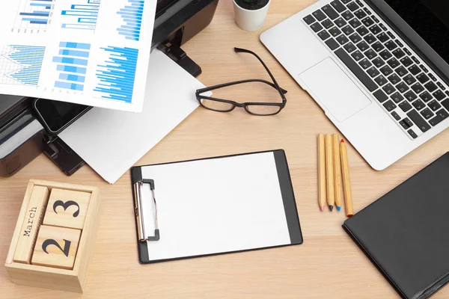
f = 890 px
Does the black eyeglasses seen at (246, 105) fall at a range of less than 0.95 m from the camera? Yes or no?
no
Depth estimate for the surface at (378, 1), please. [meters]
1.50
Tell me the distance from the camera to the yellow pencil seen at (321, 173). [meters]
1.40
